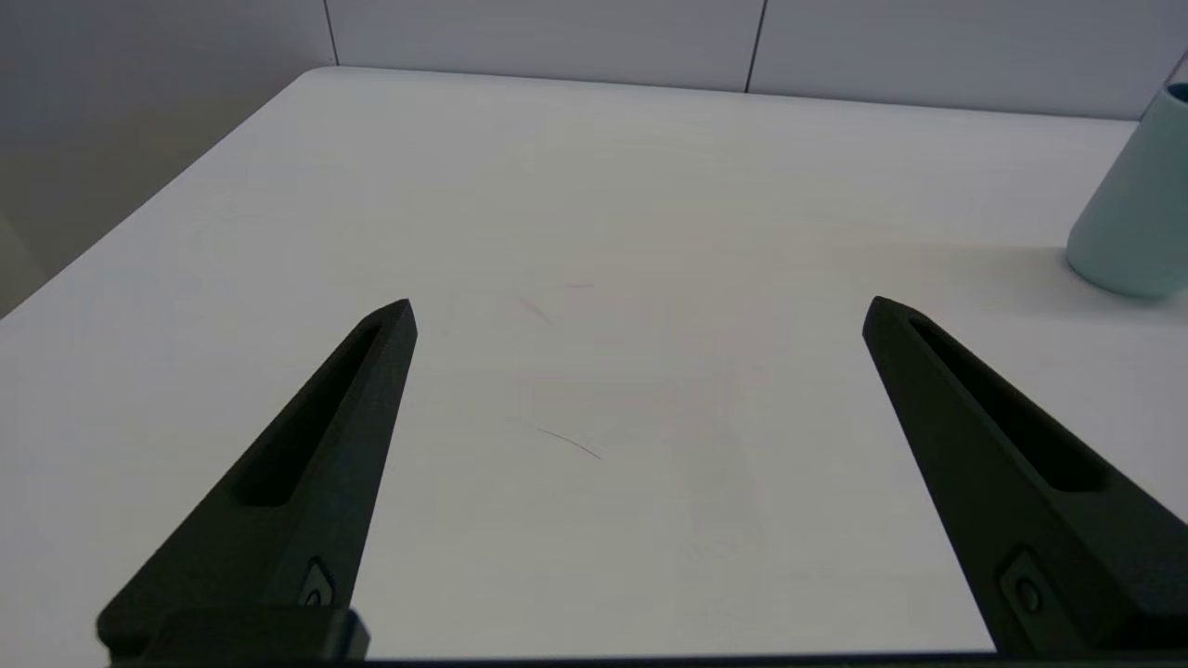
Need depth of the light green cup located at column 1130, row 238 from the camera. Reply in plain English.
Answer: The light green cup located at column 1130, row 238 sits about 33.8 cm away.
